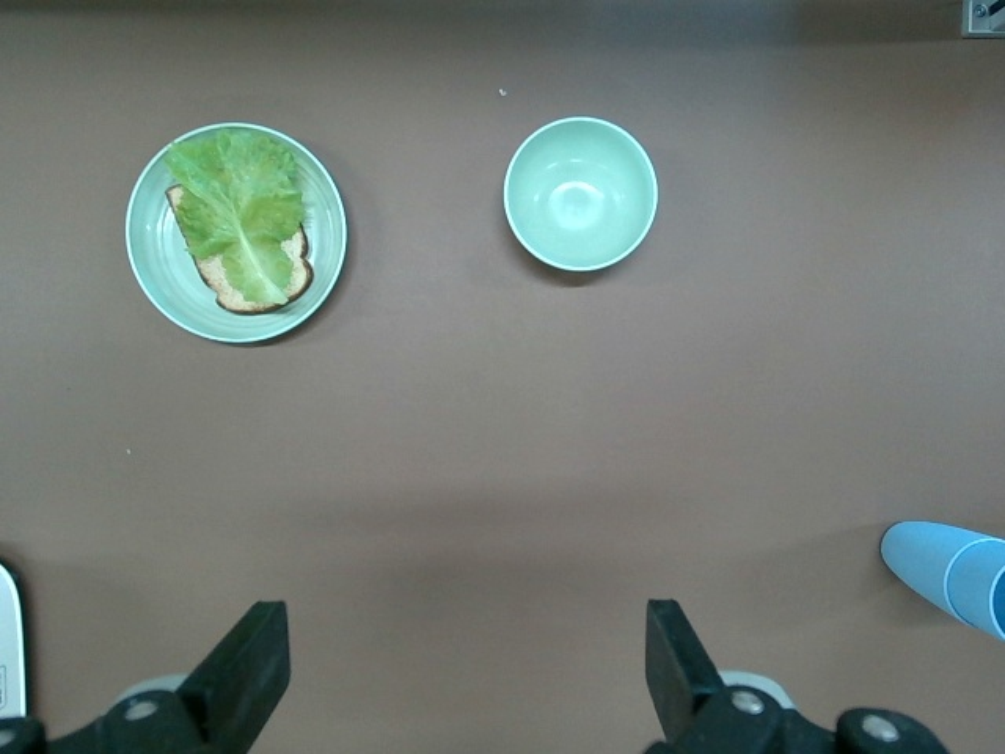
**Question:** Given that the outermost cup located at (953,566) won't move, must the green bowl located at (581,192) go left or right to reach it?
[A] left
[B] right
**Answer:** [B] right

**Question:** If the robot picked up the green plate located at (165,270), would it need to carry it left or right to reach the green bowl located at (581,192)?
[A] left
[B] right
**Answer:** [B] right

**Question:** With fingers that open to 100 mm, is the green bowl located at (581,192) too wide for the gripper to close around it?
[A] Yes
[B] No
**Answer:** [A] Yes

**Question:** To head to the outermost cup, should the green plate located at (165,270) move down or up in the image?
[A] up
[B] down
**Answer:** [B] down

